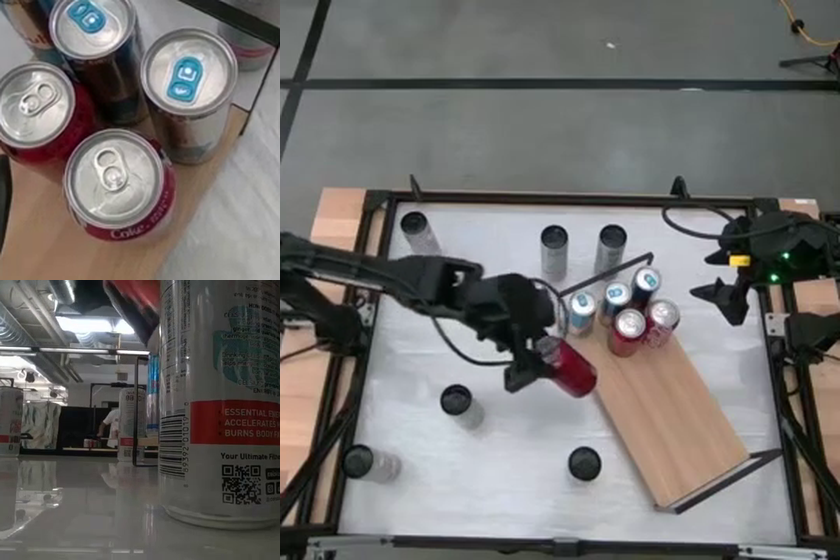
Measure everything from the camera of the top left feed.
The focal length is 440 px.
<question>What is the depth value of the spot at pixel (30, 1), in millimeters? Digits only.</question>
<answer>265</answer>
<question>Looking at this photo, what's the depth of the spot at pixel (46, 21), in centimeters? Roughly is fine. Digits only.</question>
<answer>28</answer>
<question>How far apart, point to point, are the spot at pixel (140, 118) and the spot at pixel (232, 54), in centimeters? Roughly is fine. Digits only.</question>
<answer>13</answer>
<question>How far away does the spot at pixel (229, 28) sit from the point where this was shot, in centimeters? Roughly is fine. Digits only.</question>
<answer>29</answer>
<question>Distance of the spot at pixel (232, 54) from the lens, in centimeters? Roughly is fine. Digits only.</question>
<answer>24</answer>
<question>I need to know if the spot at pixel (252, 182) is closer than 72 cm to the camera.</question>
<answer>yes</answer>
